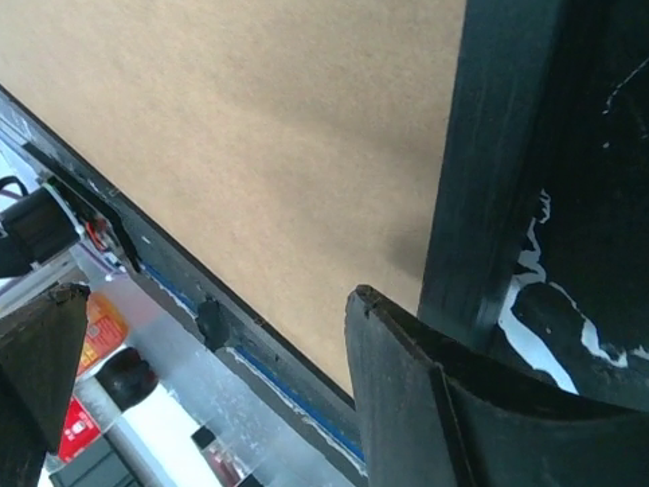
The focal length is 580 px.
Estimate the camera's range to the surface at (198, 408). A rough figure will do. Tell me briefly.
Depth: 79 cm.
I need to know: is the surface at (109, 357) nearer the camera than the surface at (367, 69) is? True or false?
false
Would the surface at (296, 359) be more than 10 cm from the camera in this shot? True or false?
true
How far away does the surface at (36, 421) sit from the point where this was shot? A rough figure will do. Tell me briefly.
The surface at (36, 421) sits about 11 cm away.
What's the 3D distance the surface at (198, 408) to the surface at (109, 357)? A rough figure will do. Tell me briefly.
About 20 cm apart.
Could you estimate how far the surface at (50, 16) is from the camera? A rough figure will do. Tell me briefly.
The surface at (50, 16) sits about 25 cm away.
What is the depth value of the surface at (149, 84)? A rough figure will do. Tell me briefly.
It's 21 cm away.
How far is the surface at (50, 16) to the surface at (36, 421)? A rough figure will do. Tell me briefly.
21 cm or so.
